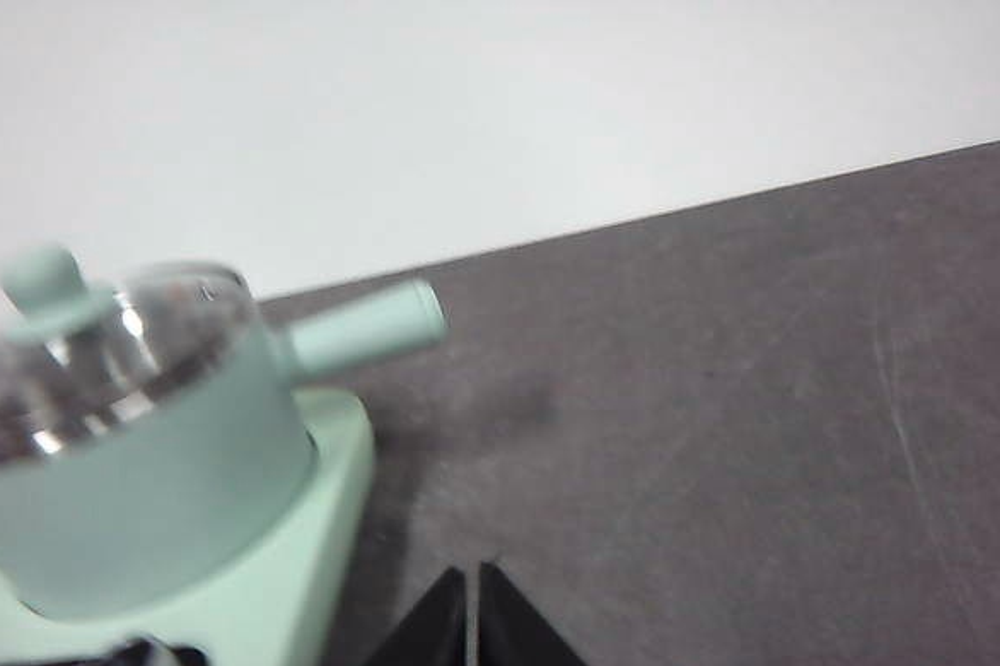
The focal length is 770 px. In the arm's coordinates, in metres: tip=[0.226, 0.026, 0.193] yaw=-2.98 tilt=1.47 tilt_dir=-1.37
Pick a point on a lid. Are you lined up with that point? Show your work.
Lid: at (96, 354)
Where the gripper would land, going straight down: below the image
Offset right in the image ≈ -0.162 m
Offset up in the image ≈ 0.201 m
Image right, in the arm's axes = (cos(yaw), sin(yaw)) = (cos(-2.98), sin(-2.98)) = (-0.987, -0.161)
Image up, in the arm's axes = (-sin(yaw), cos(yaw)) = (0.161, -0.987)
Move = offset right × image right + offset up × image up = -0.162 × (-0.987, -0.161) + 0.201 × (0.161, -0.987) = (0.192, -0.172) m
Target = tip + move = (0.226, 0.026) + (0.192, -0.172) = (0.418, -0.146) m
Distance to move = √(0.192² + (-0.172)²) = 0.258 m
Lined up (within 0.02 m)? 0.258 ≥ 0.02, so no
